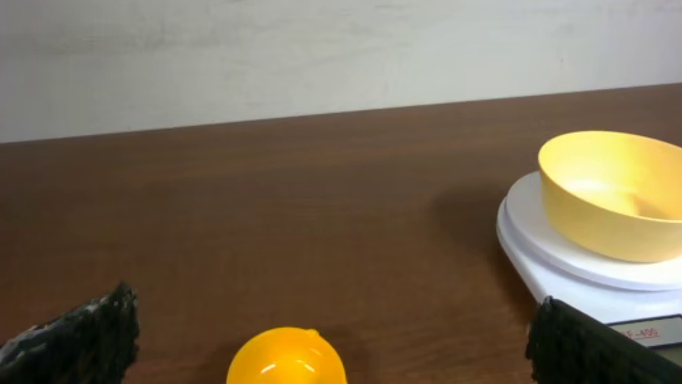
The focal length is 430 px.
(1) Pushing the scale @ [678, 303] leftward: does that bring it nearer the image centre?
Solution: yes
(2) To fix the centring error on the bowl @ [638, 198], should the camera be rotated right or left?
Solution: right
